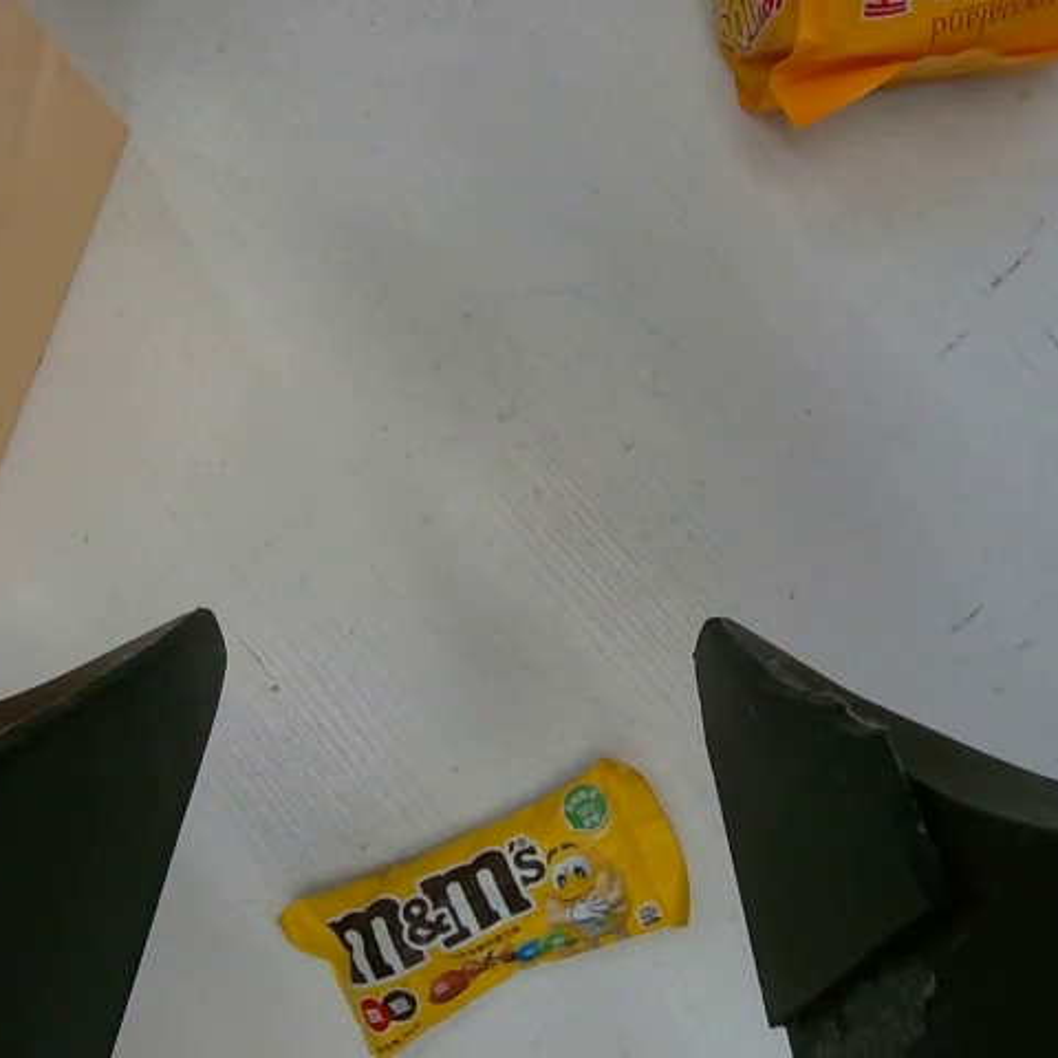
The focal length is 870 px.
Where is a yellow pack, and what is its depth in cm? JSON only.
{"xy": [574, 876], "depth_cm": 29.4}
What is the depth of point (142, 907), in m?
0.118
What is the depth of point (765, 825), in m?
0.115
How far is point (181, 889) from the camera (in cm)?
31.5
